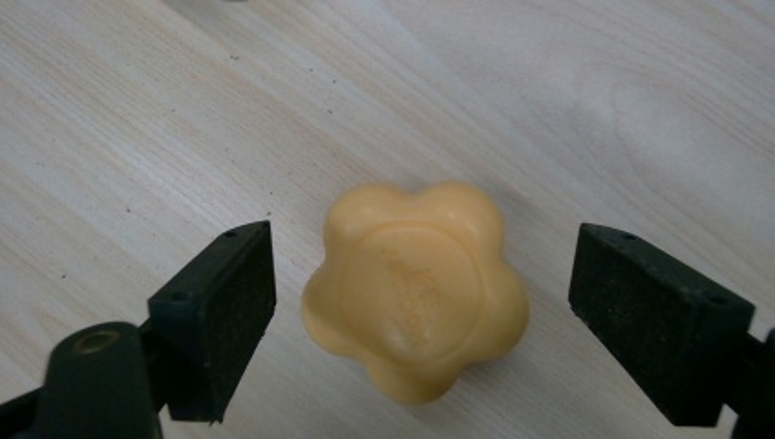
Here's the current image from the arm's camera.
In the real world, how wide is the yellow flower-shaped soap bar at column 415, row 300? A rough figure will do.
about 6 cm
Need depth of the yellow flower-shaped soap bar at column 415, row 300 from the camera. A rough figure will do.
about 10 cm
